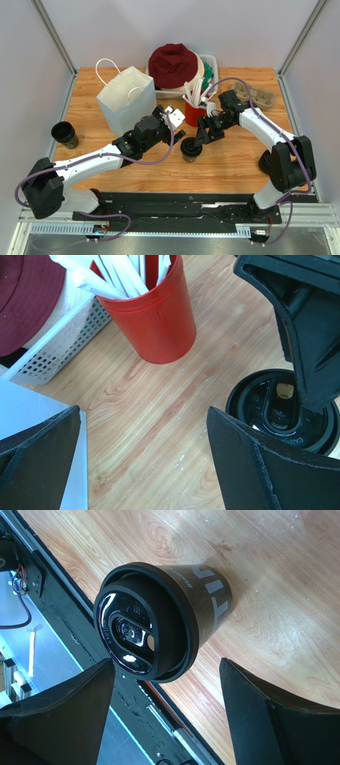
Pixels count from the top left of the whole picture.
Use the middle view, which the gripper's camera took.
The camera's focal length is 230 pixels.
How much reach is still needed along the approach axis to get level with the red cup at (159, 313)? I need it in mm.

Around 142 mm

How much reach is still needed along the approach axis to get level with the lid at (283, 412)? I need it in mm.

Around 24 mm

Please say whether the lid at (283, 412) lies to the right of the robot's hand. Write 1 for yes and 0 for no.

1

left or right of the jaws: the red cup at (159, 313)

Right

